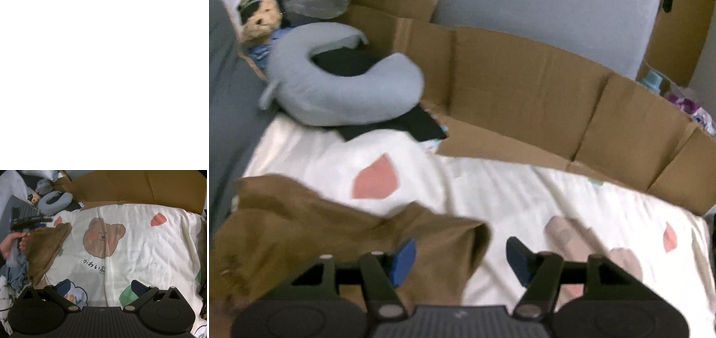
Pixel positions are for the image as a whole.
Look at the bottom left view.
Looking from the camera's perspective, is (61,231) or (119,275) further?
(61,231)

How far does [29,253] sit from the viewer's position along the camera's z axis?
42.7cm

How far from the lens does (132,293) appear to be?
0.224m

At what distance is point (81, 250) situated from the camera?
1.227 ft

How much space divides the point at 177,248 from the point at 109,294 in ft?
0.769

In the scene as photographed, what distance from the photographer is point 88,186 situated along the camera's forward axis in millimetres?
475

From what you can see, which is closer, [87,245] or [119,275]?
[119,275]

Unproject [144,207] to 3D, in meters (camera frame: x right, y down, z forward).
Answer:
(0.176, -0.212, 0.339)

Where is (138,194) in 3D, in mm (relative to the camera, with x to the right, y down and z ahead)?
(165, -296, 354)

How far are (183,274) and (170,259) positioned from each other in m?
0.055

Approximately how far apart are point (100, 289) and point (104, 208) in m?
0.387

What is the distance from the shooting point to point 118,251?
0.296 metres

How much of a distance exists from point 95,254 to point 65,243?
0.204 metres

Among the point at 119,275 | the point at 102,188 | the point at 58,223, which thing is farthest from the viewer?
the point at 58,223

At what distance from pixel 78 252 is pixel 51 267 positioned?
0.170m

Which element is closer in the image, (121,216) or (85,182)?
(121,216)

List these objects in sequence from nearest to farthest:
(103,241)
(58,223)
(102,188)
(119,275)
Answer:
(119,275) < (103,241) < (102,188) < (58,223)

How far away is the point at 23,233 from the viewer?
0.252 m

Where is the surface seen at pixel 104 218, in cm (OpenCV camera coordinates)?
(0.5, -17.5, 40.3)

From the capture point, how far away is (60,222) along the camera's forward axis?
1.725ft

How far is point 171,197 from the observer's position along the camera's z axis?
249mm

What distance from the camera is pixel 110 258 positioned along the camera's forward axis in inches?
11.57

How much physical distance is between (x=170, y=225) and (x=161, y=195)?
14.6 cm
